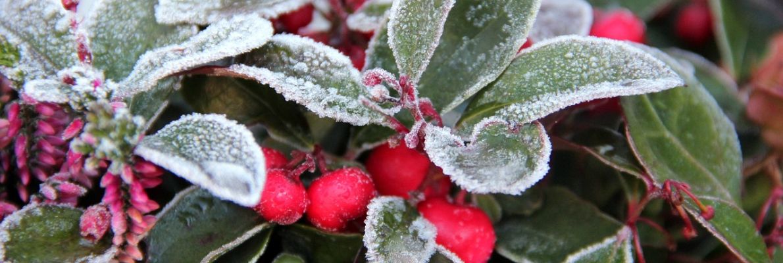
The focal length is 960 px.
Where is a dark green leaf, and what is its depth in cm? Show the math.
Pixel: (249, 106)
Endpoints: (183, 81), (312, 135)
Size in pixels = √((312 − 183)² + (135 − 81)²) = 140 px
Physical size ≈ 2.0 cm
Depth = focal length × physical size / size in pixels = 960 × 2.0 / 140 = 13.7 cm
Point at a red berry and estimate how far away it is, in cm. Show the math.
Pixel: (339, 198)
Endpoints: (310, 221), (369, 175)
Size in pixels = √((369 − 310)² + (221 − 175)²) = 75 px
Physical size ≈ 1.0 cm
Depth = focal length × physical size / size in pixels = 960 × 1.0 / 75 = 12.8 cm
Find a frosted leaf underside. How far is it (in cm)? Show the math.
Pixel: (568, 78)
Endpoints: (462, 116), (660, 61)
Size in pixels = √((660 − 462)² + (116 − 61)²) = 205 px
Physical size ≈ 2.7 cm
Depth = focal length × physical size / size in pixels = 960 × 2.7 / 205 = 12.6 cm
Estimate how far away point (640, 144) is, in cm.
13.3
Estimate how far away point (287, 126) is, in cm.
13.7
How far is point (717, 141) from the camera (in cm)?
14.4
